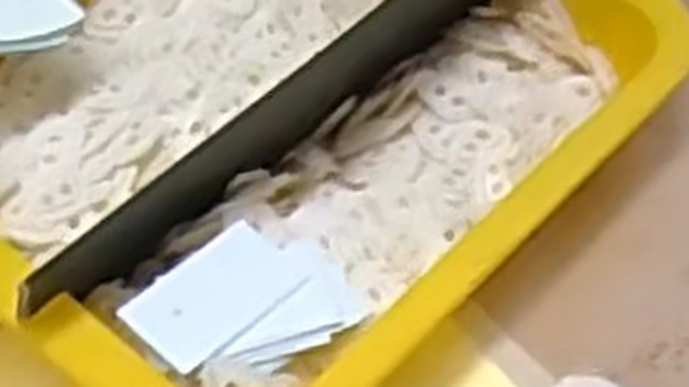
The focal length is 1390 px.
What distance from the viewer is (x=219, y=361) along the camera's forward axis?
1.250 ft

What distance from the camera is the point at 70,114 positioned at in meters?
0.457

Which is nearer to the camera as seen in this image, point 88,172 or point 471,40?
point 88,172

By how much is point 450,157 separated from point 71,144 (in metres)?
0.126

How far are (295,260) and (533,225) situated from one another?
72 mm

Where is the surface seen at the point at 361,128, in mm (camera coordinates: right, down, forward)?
(6, -22, 475)

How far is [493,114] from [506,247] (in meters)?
0.080

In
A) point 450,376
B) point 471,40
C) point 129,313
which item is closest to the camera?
point 129,313

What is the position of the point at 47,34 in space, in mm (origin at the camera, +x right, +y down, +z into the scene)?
(-94, -50, 436)

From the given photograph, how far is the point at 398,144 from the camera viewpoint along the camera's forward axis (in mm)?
471

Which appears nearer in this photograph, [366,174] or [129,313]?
[129,313]

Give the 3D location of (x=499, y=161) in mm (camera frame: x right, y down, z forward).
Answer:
(52, -11, 471)

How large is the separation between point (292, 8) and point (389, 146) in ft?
0.221

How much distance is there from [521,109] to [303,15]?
0.084 metres

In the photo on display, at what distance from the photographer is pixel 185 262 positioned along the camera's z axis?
0.403m

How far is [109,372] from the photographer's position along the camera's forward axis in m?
0.371

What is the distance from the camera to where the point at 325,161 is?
0.463 meters

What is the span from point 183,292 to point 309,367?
0.041m

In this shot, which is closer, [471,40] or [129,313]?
[129,313]

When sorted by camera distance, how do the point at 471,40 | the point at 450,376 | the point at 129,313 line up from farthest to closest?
the point at 471,40, the point at 450,376, the point at 129,313

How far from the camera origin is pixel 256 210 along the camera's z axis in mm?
430

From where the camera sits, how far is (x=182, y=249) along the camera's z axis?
415 mm

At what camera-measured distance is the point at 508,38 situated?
502 mm
